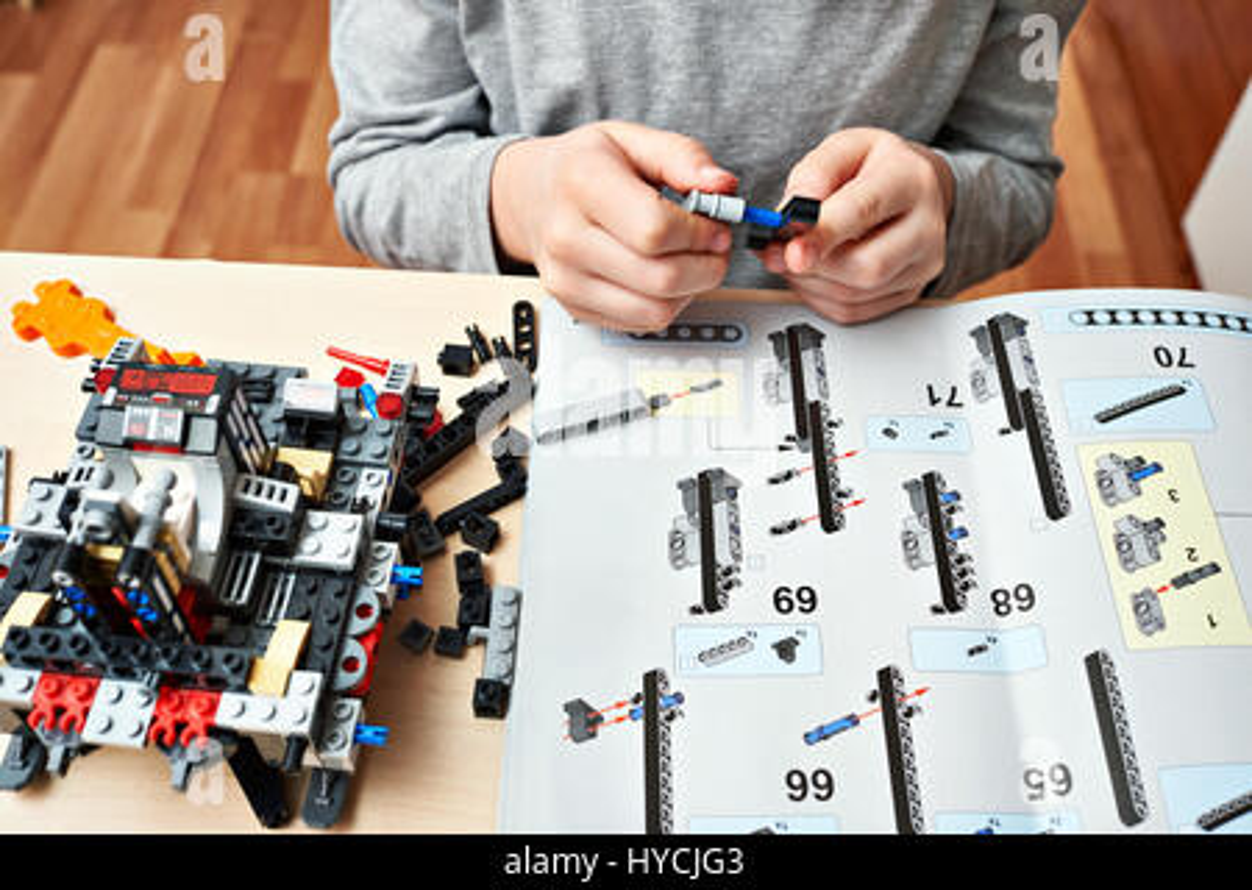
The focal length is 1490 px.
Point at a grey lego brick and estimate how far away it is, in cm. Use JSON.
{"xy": [274, 707], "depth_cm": 35.8}
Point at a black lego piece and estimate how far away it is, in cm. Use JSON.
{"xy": [260, 782], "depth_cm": 37.3}
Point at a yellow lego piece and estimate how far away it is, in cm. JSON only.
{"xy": [279, 657], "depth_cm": 36.4}
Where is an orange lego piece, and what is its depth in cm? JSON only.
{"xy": [79, 324], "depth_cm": 44.2}
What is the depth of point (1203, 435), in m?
0.422
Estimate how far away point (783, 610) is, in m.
0.397
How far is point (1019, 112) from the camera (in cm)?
49.9
